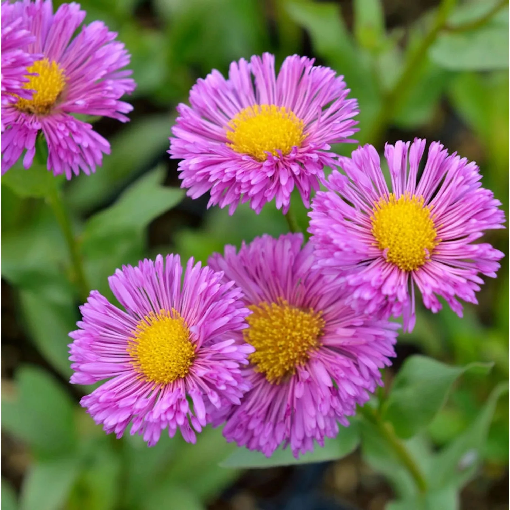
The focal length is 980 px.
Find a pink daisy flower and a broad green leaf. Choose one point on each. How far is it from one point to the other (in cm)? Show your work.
Pink daisy flower: at (299, 348), depth ≈ 17.7 cm
Broad green leaf: at (288, 458), depth ≈ 18.2 cm
Gap in the image plane ≈ 2.1 cm
Depth gap = 18.2 - 17.7 = 0.5 cm
Distance = √(gap in the image plane² + depth gap²) = √(2.1² + 0.5²) = 2.2 cm
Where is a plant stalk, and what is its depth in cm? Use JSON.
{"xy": [70, 240], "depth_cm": 21.5}
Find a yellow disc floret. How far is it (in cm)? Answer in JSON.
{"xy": [282, 337], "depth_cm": 17.8}
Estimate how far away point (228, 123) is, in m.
0.184
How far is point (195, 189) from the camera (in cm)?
17.3
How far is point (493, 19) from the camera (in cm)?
24.0
